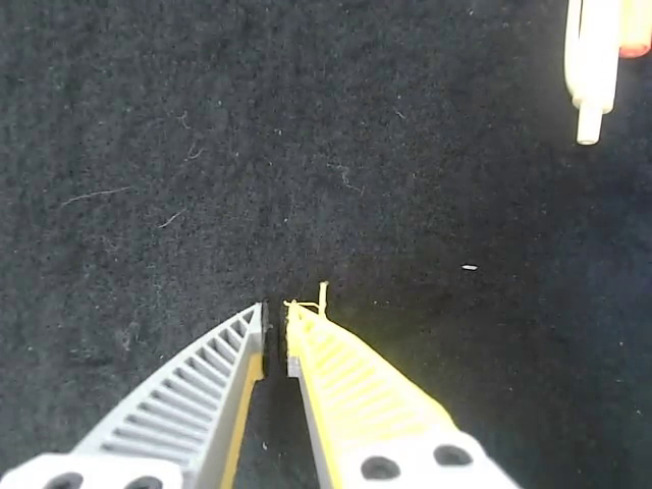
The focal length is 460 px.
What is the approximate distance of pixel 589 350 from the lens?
0.430 feet

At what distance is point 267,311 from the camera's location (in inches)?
5.24

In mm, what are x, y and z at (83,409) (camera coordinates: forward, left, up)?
(131, 65, -48)

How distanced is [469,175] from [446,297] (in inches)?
1.43

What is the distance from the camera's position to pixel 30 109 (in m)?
0.14

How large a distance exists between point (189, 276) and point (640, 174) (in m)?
0.13

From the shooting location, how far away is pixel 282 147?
13.6 centimetres

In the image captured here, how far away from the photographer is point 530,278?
0.437ft

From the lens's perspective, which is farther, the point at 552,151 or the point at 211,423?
the point at 552,151

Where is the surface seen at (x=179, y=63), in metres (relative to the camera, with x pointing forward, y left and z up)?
(0.139, 0.040, 0.052)

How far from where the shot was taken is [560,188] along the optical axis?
0.14 metres

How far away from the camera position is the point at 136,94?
13.9cm

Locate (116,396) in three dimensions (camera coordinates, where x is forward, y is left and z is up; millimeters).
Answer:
(132, 56, -45)

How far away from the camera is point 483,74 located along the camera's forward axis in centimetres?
13.7

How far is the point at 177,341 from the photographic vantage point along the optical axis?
0.13 metres

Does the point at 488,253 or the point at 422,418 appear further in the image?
the point at 488,253

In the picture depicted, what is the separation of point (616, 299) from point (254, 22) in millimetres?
133

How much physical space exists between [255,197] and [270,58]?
4.2 cm

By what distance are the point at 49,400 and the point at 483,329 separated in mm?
125
